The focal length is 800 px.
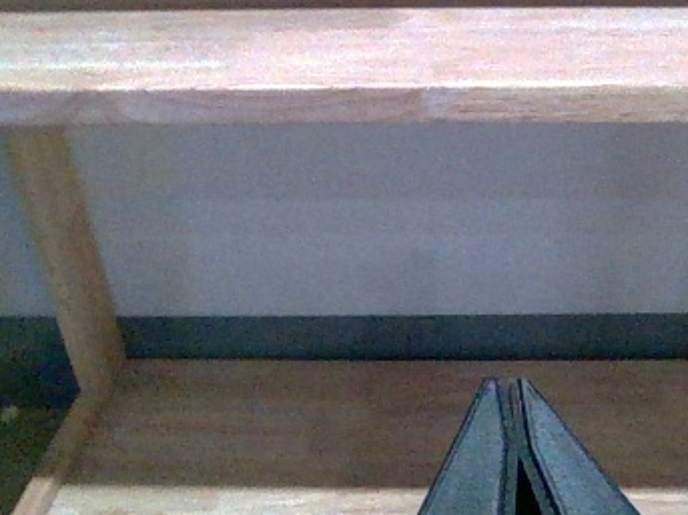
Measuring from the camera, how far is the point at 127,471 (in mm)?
712

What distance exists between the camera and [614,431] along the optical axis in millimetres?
697

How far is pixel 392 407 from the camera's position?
0.74m

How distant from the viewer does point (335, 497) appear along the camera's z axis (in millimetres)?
669

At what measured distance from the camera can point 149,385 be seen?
31.12 inches

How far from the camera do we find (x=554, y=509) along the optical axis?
0.07 m

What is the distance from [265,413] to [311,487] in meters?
0.10

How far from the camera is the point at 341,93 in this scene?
0.32m

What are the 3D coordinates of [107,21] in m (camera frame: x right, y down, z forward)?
(-0.119, -0.120, 0.415)

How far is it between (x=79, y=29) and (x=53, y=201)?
31.1 cm

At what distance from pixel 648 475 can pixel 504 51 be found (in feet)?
1.50

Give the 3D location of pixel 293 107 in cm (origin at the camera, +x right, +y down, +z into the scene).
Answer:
(-2.0, -6.1, 32.5)

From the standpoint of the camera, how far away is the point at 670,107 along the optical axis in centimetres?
30.7

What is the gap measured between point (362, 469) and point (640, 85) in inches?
18.50

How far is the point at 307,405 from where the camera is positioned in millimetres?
751

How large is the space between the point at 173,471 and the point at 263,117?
46.0 cm

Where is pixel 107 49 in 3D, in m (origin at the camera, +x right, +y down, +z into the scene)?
(-0.108, -0.096, 0.378)

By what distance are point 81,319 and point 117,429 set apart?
105 millimetres
